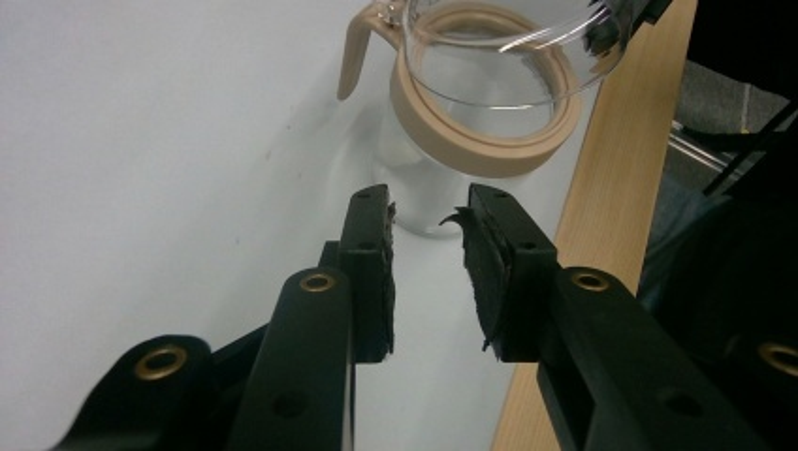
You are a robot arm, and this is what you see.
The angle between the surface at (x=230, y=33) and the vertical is 90 degrees.
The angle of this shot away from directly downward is 25 degrees.
